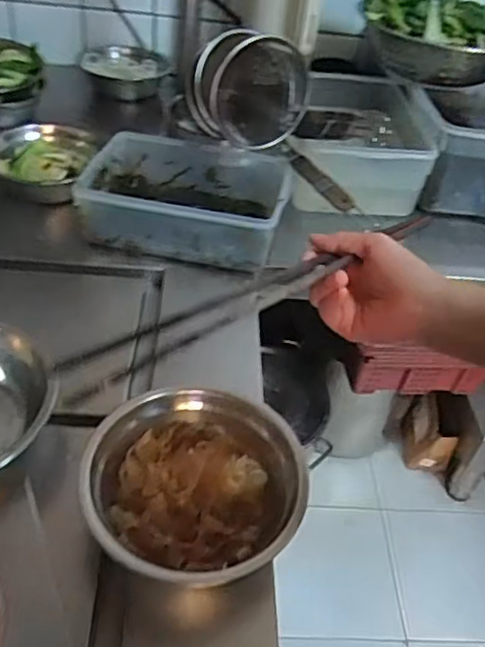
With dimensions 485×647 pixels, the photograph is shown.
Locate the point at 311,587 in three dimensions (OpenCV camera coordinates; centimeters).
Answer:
(15.1, 58.0, 134.8)

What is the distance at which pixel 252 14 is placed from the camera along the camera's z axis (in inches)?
50.00

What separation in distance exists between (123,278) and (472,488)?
1.096 m

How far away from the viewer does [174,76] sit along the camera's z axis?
1.275 metres

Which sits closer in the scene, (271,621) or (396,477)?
(271,621)

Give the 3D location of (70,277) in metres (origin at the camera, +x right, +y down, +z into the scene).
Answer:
(-0.225, -0.060, 0.793)

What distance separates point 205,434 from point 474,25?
0.888 metres

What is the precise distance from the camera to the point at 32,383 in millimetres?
625

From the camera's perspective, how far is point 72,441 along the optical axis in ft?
2.039

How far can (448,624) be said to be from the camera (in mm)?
1309

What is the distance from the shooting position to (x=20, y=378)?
61.9 cm

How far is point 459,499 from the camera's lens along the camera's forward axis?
1502 mm

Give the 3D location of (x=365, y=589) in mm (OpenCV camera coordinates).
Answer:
(272, 588, 1358)

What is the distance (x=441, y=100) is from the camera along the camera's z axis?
1.133 meters

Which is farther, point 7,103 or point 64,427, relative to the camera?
point 7,103

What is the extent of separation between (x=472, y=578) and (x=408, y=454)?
1.054 ft

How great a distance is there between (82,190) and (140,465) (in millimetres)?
384

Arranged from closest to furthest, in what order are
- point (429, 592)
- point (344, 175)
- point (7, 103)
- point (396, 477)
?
point (344, 175), point (7, 103), point (429, 592), point (396, 477)

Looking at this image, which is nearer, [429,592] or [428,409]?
[429,592]

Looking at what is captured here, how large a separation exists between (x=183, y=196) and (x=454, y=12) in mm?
597

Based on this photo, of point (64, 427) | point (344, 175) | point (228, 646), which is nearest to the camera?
point (228, 646)

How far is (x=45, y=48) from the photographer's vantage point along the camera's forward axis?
127.1 cm

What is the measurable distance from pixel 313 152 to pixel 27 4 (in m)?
0.741
